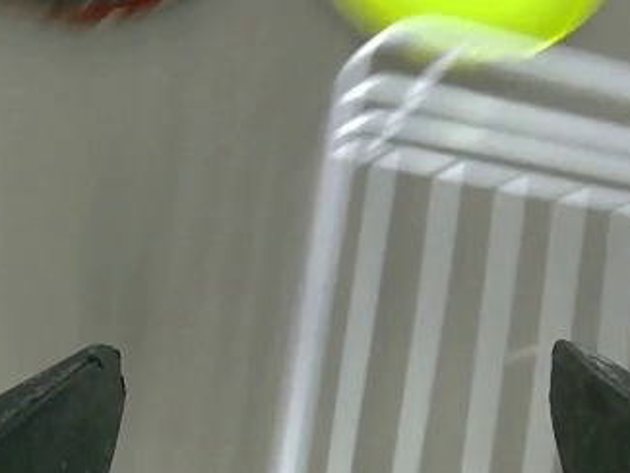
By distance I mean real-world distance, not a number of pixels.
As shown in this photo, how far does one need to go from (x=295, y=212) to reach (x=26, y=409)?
0.25 m

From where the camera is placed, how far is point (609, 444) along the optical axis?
11.3cm

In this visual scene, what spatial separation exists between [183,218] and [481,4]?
0.578 ft

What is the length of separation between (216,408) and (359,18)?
0.637 ft

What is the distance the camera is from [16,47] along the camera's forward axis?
0.34 m

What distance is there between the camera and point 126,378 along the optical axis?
33.2 centimetres

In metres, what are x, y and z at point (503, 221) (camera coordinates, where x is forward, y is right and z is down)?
(0.364, 0.091, -0.007)

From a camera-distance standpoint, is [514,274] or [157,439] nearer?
[157,439]

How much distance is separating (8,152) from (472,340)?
22.7 centimetres

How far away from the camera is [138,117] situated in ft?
1.13

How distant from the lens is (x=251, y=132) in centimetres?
35.2

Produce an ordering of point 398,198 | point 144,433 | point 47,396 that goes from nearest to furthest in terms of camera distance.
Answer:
point 47,396 → point 144,433 → point 398,198

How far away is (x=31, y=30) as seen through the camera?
343 millimetres

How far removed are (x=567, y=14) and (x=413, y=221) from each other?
0.12 metres

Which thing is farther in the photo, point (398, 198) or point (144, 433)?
point (398, 198)

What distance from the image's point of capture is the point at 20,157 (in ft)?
1.10

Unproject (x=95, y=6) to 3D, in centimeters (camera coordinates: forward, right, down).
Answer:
(33.7, -9.6, -10.1)

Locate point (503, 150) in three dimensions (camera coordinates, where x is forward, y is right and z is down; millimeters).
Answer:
(368, 91, -42)

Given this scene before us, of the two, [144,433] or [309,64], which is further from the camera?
[309,64]

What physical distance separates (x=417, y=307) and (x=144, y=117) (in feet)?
0.50

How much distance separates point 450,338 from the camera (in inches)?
13.93

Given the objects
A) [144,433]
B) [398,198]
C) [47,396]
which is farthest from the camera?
[398,198]

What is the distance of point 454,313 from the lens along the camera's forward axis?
356 millimetres
